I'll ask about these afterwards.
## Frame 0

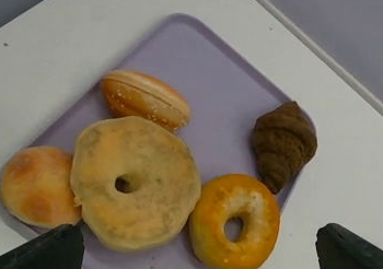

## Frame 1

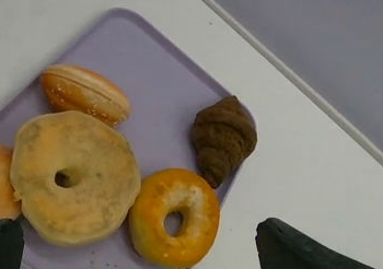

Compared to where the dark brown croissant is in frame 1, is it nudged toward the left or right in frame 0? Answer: right
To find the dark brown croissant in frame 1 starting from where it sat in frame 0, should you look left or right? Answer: left
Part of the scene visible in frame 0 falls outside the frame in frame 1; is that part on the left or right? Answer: left
